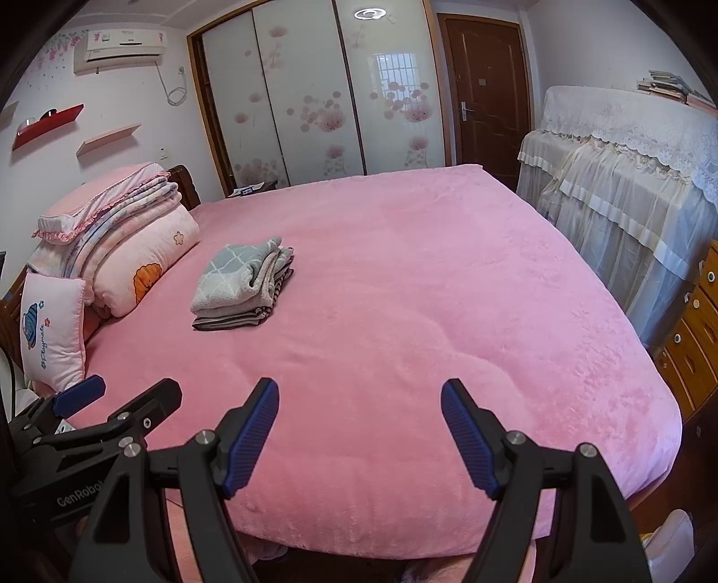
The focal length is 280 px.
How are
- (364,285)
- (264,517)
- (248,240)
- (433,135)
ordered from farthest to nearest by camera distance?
(433,135)
(248,240)
(364,285)
(264,517)

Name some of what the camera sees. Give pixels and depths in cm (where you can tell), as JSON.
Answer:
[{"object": "small pillow", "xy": [50, 327]}, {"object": "pink bed", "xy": [426, 315], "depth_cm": 52.3}, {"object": "brown door", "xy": [486, 94], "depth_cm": 196.9}]

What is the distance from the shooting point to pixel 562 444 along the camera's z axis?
27.7 centimetres

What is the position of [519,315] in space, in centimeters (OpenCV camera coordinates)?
(31.2, 1.4, 47.6)

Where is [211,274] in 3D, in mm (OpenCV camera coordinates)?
(-386, -87, 631)

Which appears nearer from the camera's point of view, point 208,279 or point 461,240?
point 208,279

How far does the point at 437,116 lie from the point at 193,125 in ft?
7.015

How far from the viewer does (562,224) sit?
1.161 meters

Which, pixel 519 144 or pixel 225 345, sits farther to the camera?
pixel 519 144

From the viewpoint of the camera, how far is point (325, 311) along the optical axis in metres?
0.587

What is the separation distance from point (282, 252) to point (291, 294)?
12.5 cm

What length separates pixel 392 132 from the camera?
1.916 m

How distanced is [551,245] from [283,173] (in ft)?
7.513

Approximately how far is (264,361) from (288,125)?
225.8cm

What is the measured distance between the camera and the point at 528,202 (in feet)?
5.339

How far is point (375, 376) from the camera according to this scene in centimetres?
43.3

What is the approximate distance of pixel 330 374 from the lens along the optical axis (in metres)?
0.450

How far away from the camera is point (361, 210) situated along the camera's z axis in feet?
3.490
